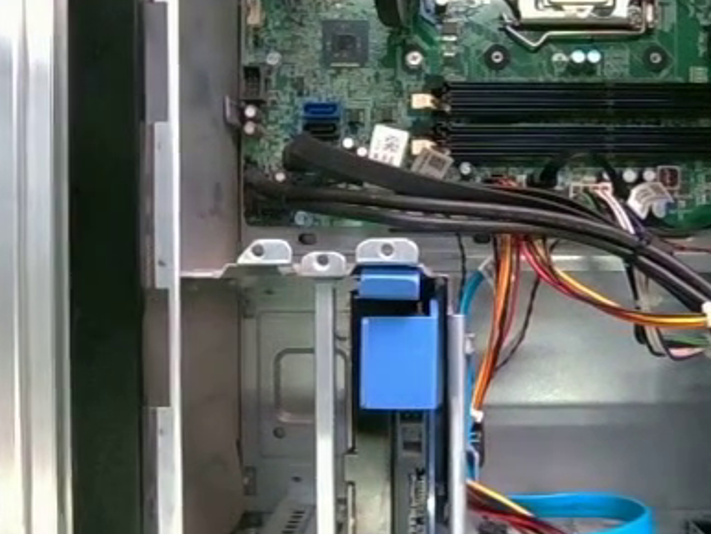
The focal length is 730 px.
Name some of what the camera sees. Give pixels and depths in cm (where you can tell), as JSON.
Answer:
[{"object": "disk", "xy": [400, 354], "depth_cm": 20.3}, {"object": "flat blue cable", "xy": [594, 512]}, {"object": "metal cage", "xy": [328, 437], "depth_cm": 20.8}]

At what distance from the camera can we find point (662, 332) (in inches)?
12.27

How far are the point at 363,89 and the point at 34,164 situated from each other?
17.1cm

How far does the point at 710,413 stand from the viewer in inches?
13.47

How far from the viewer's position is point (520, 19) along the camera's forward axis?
0.33 metres

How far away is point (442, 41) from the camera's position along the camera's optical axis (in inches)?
13.38

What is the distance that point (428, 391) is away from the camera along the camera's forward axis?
20.3 centimetres

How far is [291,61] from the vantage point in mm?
346

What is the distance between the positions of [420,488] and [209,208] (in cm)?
15.6

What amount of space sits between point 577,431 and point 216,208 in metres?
0.20

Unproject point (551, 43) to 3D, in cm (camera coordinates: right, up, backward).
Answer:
(9.2, 10.5, -33.4)

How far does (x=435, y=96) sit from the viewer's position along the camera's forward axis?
0.33 metres

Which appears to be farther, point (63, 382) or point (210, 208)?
point (63, 382)

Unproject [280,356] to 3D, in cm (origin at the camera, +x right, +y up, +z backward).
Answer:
(-3.6, -4.4, -36.2)

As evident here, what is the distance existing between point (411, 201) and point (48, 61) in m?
0.22

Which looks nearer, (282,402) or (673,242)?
(673,242)

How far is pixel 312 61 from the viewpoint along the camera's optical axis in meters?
0.35

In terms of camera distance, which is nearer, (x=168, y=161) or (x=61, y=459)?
(x=168, y=161)
